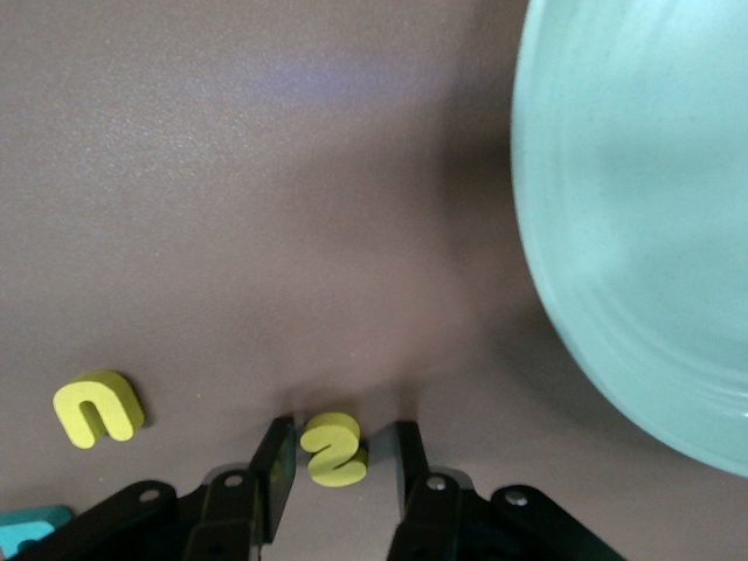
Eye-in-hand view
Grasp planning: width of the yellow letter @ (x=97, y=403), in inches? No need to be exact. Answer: 1 in.
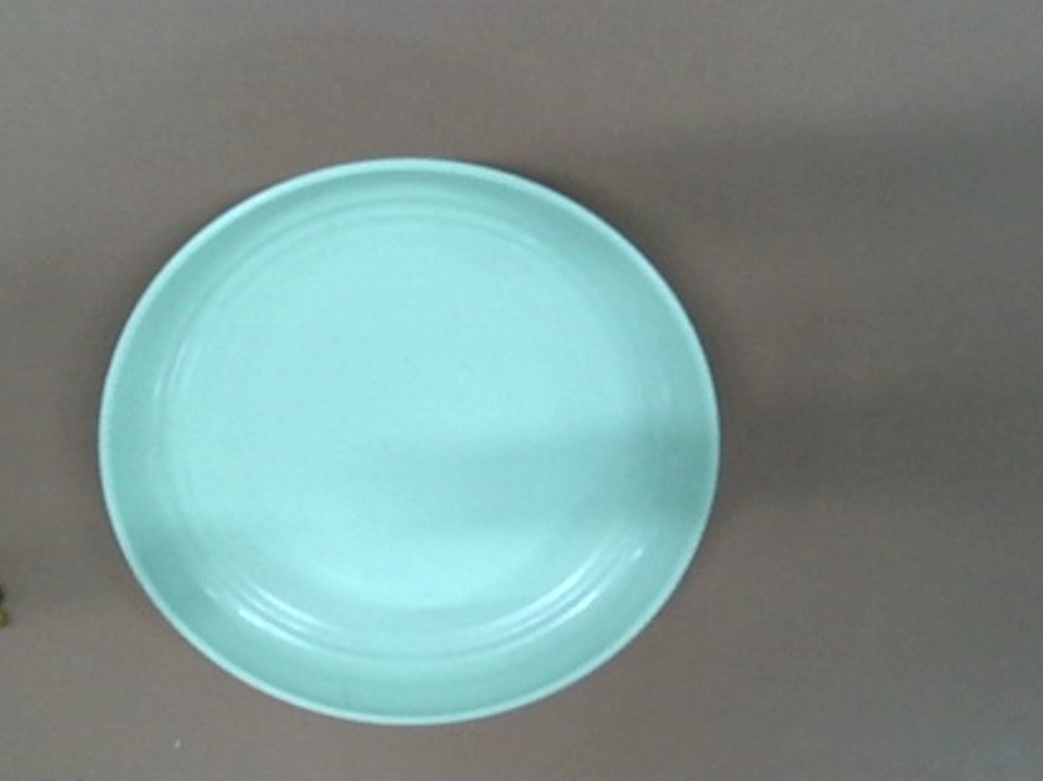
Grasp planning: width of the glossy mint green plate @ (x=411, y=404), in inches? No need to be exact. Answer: 8 in.
